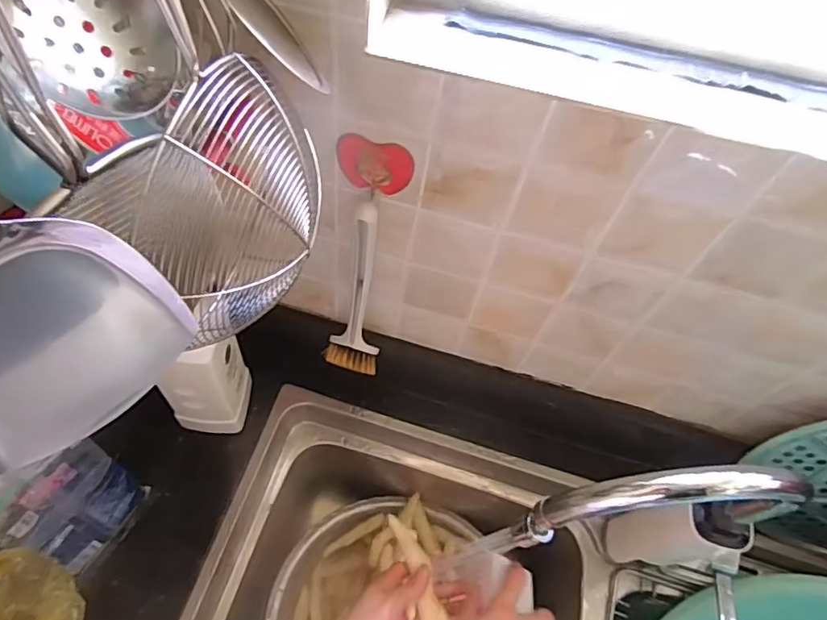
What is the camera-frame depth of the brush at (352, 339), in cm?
53.0
